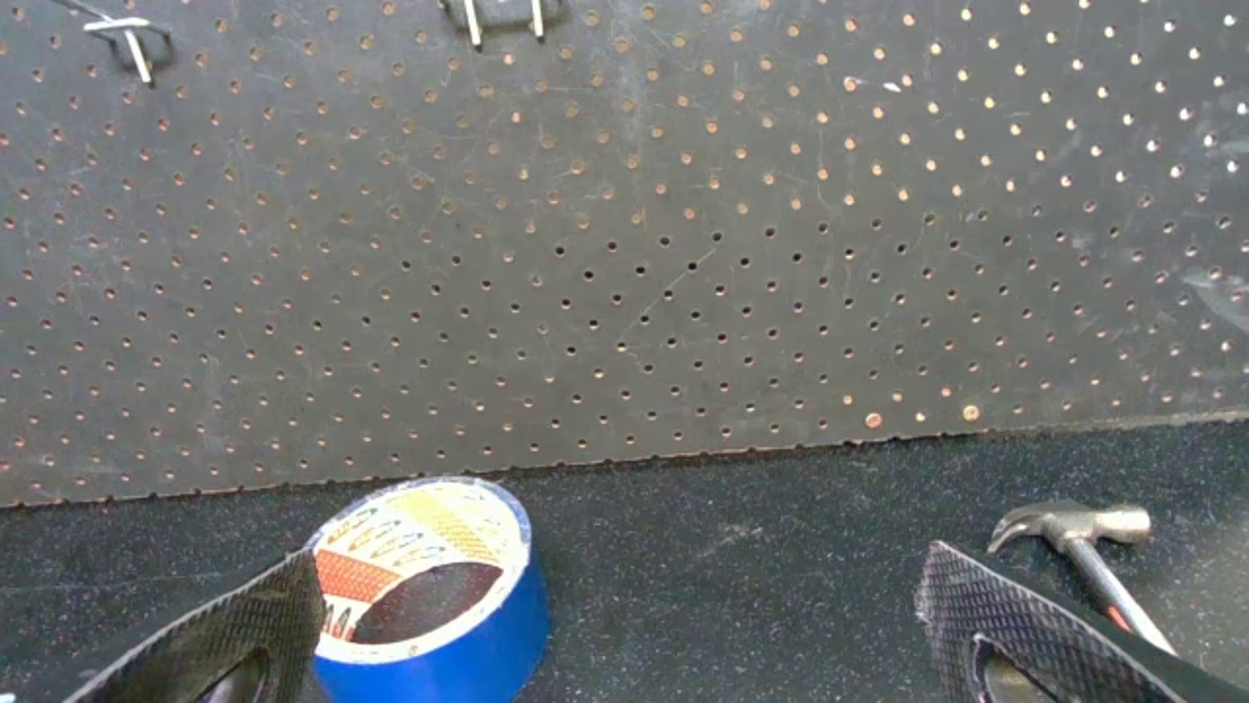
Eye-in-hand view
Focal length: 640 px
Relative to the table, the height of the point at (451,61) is 8 in.
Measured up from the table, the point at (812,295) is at 3 in.
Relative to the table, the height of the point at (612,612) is 0 in.
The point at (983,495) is 0 in above the table.
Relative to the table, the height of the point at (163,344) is 3 in.
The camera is 9 in above the table.
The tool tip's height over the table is 6 in.
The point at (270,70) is 8 in above the table.
